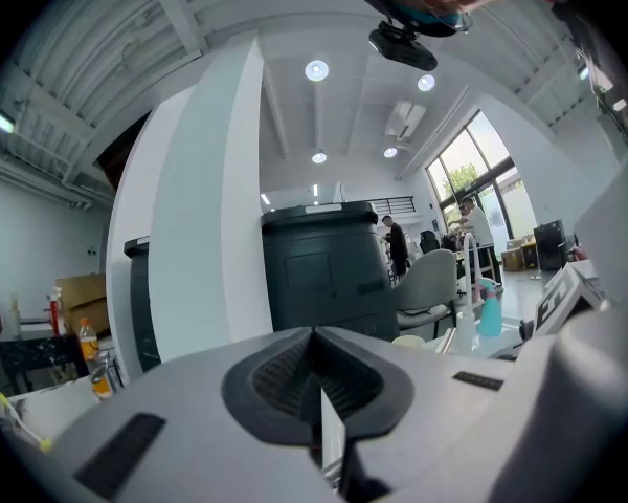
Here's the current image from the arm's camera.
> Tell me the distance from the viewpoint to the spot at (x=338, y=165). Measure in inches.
approx. 211.8 inches
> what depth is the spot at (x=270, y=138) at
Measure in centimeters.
approx. 439.0 centimeters
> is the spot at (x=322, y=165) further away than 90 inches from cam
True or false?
true
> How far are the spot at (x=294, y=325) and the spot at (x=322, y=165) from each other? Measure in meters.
approx. 5.928 meters
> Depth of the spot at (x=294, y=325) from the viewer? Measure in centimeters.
approx. 50.9 centimeters
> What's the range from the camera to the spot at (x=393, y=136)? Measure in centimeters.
approx. 441.4 centimeters
